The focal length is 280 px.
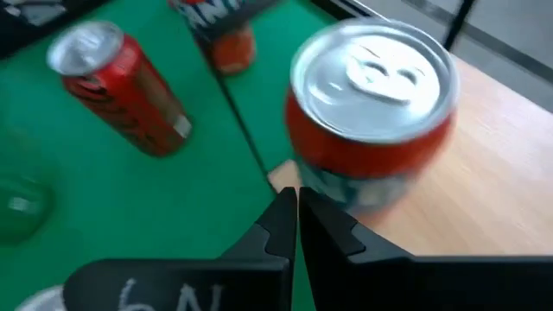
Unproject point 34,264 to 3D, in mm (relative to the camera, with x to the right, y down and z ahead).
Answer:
(-231, 107, 265)

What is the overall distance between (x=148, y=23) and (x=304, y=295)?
411 millimetres

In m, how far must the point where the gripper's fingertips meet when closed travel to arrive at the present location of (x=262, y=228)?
0.041

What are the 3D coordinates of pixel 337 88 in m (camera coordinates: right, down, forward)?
(0.023, -0.024, 0.103)

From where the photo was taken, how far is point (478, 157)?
0.200m

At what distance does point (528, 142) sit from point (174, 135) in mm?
292

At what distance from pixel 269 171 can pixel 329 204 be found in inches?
7.23

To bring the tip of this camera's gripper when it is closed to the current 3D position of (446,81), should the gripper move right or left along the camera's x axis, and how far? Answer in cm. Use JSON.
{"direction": "right", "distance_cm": 5.2}

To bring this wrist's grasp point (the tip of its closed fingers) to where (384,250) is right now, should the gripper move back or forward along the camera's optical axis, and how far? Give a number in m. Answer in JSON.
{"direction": "back", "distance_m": 0.049}

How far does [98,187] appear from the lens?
29.3 centimetres

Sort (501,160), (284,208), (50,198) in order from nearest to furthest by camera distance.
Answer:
(284,208) < (501,160) < (50,198)

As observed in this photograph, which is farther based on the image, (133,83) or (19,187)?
(19,187)

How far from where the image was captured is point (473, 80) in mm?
228

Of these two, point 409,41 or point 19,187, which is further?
point 19,187

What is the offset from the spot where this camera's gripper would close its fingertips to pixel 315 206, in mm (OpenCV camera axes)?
(2, -2, -24)

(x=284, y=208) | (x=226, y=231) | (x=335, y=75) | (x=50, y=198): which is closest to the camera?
(x=284, y=208)

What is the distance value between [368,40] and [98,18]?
48.1 cm

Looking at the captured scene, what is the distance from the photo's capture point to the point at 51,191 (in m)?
0.300

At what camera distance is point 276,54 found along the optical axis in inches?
13.26

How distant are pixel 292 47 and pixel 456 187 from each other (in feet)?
0.769

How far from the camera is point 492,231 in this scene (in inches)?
6.97

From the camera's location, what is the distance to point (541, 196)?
0.597 ft

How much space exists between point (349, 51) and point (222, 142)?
20.5 centimetres

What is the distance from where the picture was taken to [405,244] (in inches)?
7.12

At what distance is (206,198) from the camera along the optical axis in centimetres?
26.8

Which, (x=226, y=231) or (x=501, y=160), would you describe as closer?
(x=501, y=160)

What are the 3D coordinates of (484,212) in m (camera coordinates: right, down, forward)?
(0.138, 0.040, 0.182)
